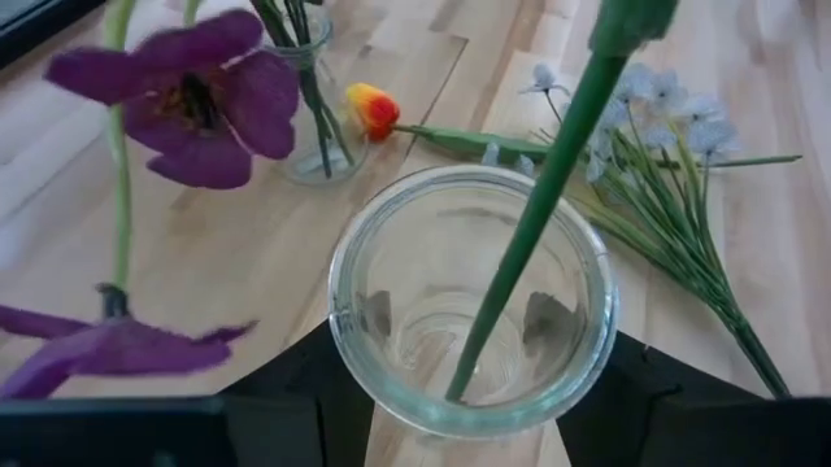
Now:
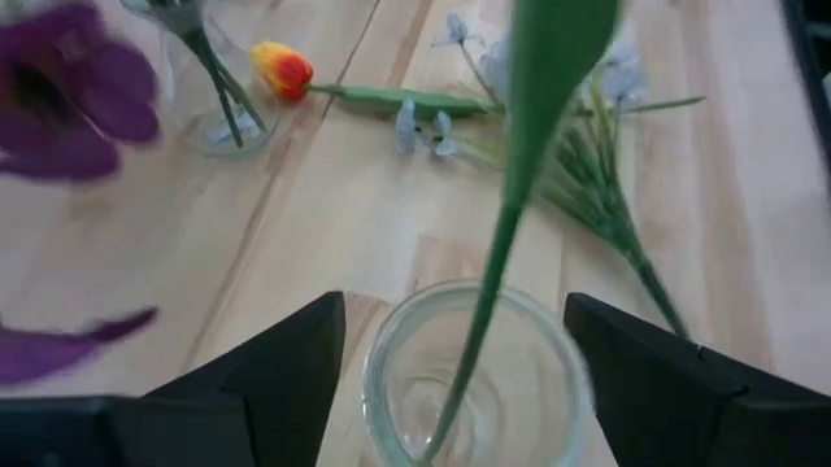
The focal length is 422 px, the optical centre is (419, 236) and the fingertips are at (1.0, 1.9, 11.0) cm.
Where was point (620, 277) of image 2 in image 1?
[712, 337]
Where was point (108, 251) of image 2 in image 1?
[202, 265]
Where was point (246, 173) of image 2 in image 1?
[331, 202]
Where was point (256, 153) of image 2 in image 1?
[341, 185]
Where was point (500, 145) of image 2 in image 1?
[584, 192]
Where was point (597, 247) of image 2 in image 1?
[686, 303]
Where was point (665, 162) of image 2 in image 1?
[757, 219]
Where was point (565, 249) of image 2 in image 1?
[650, 303]
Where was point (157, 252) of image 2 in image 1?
[246, 270]
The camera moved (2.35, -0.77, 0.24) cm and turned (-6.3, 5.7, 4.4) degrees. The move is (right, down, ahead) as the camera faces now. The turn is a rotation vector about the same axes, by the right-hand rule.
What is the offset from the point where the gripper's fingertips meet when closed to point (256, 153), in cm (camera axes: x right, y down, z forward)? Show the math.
Same point in image 1: (341, 185)
Lens distortion: small
With the camera's turn undone = (341, 185) rotated by (6.3, -5.7, -4.4) degrees = (289, 143)
Shift in x = 289 - 256 = 33 px
Pixels from centre = 289 - 419 = -130 px
Depth = (focal length * move right - pixels from centre * move ahead) / shift = (422 * 2.35 - (-130) * 0.24) / 33 = (991.7 - (-31.2)) / 33 = 1022.9 / 33 = 31.0 cm
Right of the camera = (x - centre x) * depth / focal length = (256 - 419) * 31.0 / 422 = -12.0 cm
Down from the camera = (y - centre y) * depth / focal length = (153 - 236) * 31.0 / 422 = -6.1 cm
Offset = (right, down, depth) - fingertips = (-12.0, -6.1, 31.0) - (1.0, 1.9, 11.0) = (-13.0, -8.0, 20.0) cm
Between the fingers? no
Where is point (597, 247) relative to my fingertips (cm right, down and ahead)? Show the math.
Same point in image 1: (686, 303)
Lens distortion: small
With the camera's turn undone = (686, 303) rotated by (6.3, -5.7, -4.4) degrees = (631, 236)
Shift in x = 631 - 597 = 34 px
Pixels from centre = 631 - 419 = 212 px
Depth = (focal length * move right - pixels from centre * move ahead) / shift = (422 * 2.35 - 212 * 0.24) / 34 = (991.7 - 50.88) / 34 = 940.82 / 34 = 27.7 cm
Right of the camera = (x - centre x) * depth / focal length = (597 - 419) * 27.7 / 422 = 11.7 cm
Down from the camera = (y - centre y) * depth / focal length = (247 - 236) * 27.7 / 422 = 0.7 cm
Offset = (right, down, depth) - fingertips = (11.7, 0.7, 27.7) - (1.0, 1.9, 11.0) = (10.7, -1.2, 16.7) cm
Between the fingers? no
